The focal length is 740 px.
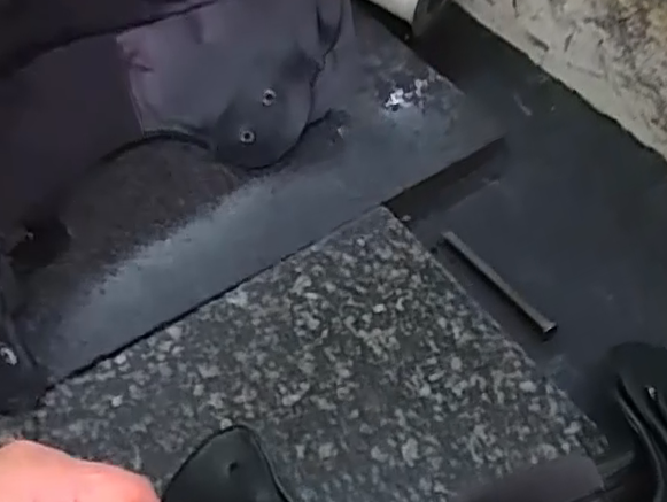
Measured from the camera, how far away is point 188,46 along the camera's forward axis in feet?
1.535

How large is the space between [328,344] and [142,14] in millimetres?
238

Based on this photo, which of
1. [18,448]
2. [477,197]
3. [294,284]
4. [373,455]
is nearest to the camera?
[18,448]

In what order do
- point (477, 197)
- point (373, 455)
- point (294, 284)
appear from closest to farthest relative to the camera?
point (373, 455)
point (294, 284)
point (477, 197)

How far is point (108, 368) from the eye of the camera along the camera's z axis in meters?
0.371

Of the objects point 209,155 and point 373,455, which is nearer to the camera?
point 373,455

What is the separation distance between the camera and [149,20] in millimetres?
462

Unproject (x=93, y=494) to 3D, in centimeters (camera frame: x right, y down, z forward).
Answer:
(-8.3, 8.5, 25.6)

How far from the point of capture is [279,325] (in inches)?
15.04

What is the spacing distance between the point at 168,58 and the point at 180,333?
0.612 ft

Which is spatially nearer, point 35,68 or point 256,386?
point 256,386

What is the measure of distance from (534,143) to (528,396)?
193 millimetres

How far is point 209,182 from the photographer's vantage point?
0.458m

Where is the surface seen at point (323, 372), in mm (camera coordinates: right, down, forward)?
(-5, 60, 361)

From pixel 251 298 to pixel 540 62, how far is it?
0.285m

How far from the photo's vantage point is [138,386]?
36.2cm

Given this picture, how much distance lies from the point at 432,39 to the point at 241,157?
18.3 cm

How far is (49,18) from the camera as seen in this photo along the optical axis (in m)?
0.416

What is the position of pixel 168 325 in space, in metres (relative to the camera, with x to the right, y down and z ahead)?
(-0.086, 0.039, 0.384)

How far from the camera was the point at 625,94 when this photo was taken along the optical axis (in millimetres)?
480

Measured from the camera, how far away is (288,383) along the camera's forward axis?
35.9 centimetres

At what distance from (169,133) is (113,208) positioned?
62 mm
